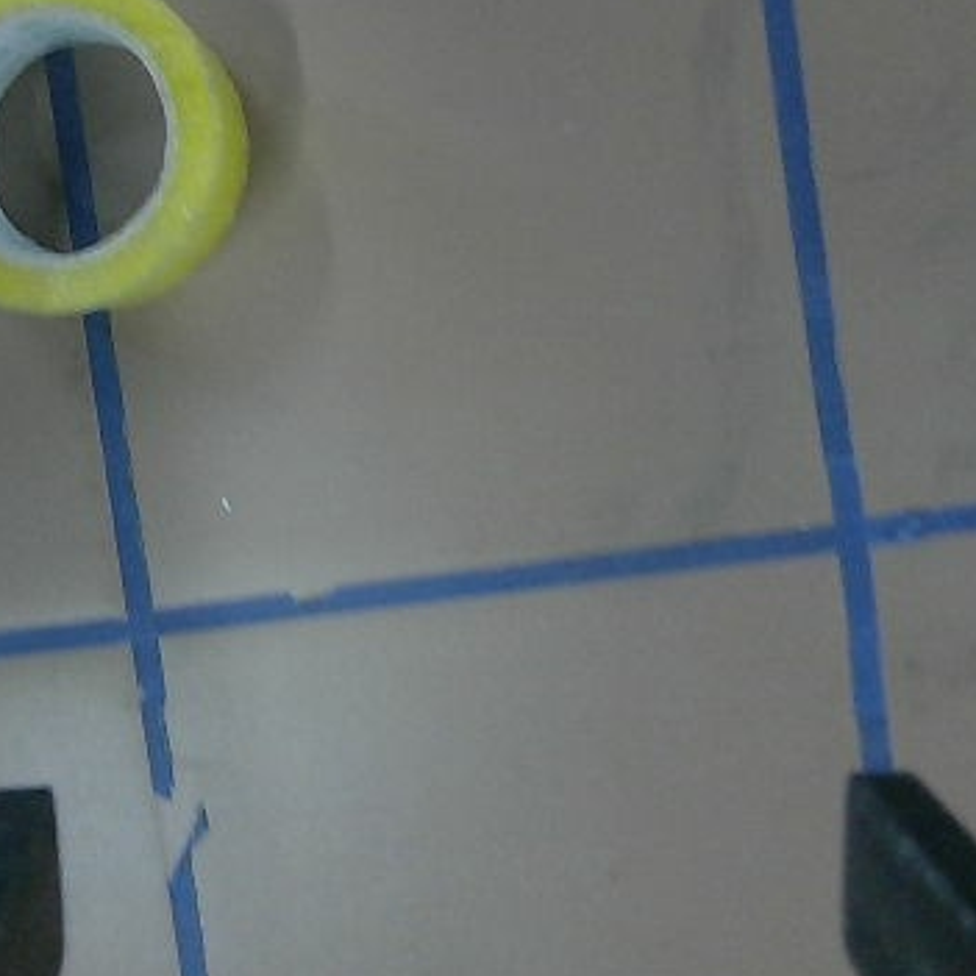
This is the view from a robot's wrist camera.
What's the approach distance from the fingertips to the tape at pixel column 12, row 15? 10.1 inches
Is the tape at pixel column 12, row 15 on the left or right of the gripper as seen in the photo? left
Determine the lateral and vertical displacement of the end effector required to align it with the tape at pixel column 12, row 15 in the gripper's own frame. 4.7 inches left / 5.3 inches up
